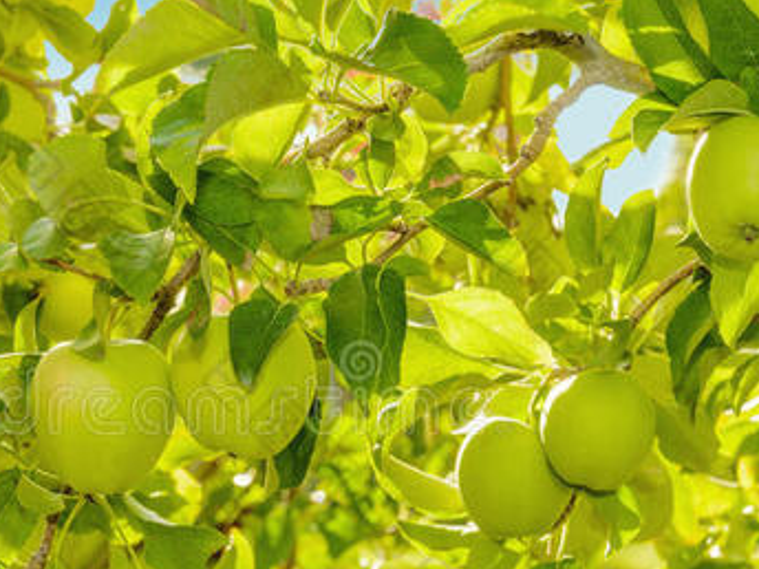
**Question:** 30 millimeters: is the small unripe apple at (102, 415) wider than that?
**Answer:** yep

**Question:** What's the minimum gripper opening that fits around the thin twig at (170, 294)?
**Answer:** 10 millimeters

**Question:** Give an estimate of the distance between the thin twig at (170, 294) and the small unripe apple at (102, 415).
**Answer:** 97 millimeters

